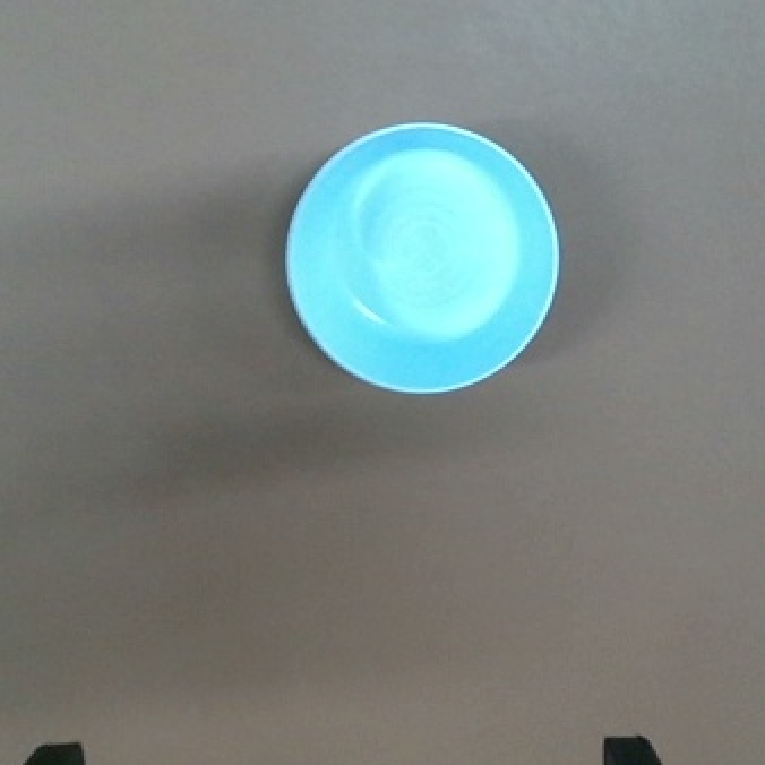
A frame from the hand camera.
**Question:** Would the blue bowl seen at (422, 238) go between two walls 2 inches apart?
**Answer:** no

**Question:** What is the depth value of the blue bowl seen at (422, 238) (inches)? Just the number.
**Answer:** 16.7

